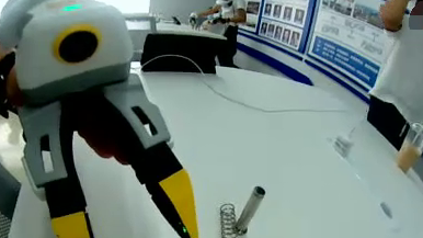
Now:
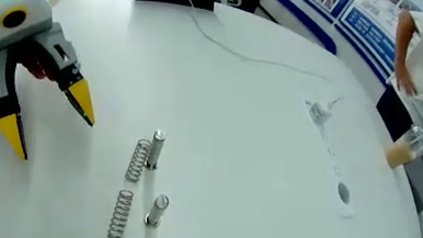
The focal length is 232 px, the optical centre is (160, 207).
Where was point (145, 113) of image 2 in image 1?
[211, 178]
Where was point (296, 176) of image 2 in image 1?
[352, 208]
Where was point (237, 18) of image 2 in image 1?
[240, 75]
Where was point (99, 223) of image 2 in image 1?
out of view
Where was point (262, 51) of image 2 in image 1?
[274, 102]
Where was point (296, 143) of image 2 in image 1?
[339, 178]
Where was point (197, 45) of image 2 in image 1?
[223, 107]
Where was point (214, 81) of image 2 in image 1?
[255, 138]
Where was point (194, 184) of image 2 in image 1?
out of view
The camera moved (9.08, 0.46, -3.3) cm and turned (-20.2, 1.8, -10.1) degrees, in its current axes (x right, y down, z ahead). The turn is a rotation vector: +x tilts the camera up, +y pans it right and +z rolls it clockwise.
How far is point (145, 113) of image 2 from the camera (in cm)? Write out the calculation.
Match in image 1: (211, 178)
Lens distortion: too large to triangulate
Depth ~ 29.3 cm
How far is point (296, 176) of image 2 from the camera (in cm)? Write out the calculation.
Match in image 1: (352, 208)
Lens distortion: too large to triangulate
Depth ~ 31.1 cm
